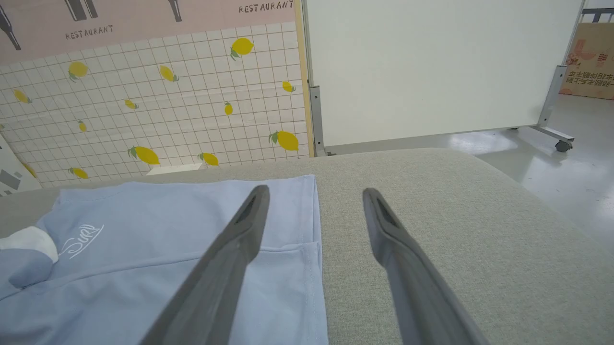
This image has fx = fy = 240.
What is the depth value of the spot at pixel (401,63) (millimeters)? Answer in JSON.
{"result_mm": 1012}
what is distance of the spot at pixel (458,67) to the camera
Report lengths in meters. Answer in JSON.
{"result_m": 1.030}
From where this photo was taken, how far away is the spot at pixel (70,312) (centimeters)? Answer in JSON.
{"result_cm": 21.9}
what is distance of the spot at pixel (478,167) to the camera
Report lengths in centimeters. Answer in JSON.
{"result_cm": 40.0}
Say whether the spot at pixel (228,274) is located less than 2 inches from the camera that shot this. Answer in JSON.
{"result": false}
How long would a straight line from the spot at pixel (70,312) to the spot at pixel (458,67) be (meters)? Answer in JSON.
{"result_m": 1.347}
